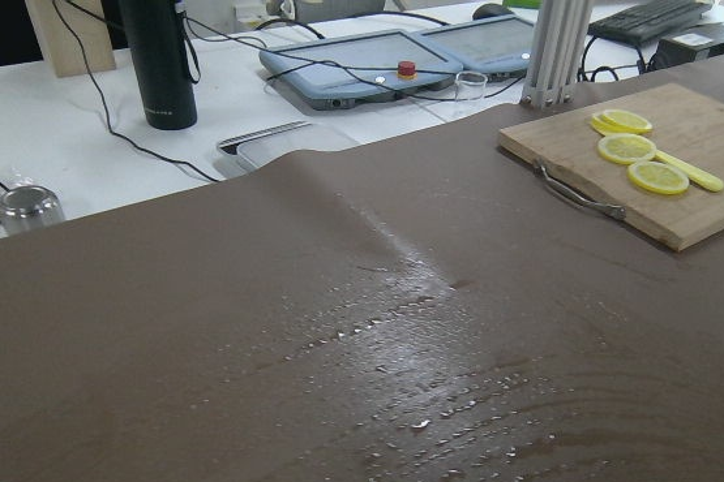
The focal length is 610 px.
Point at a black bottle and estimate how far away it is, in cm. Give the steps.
Pixel: (151, 22)
Edges: (134, 66), (187, 60)
Size in pixels = √((187 − 134)² + (66 − 60)²) = 53 px
Real size ≈ 6.9 cm
Depth = focal length × real size / size in pixels = 610 × 6.9 / 53 = 79.4 cm
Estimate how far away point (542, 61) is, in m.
0.710
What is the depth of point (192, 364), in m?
0.400
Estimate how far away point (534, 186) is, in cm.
61.0
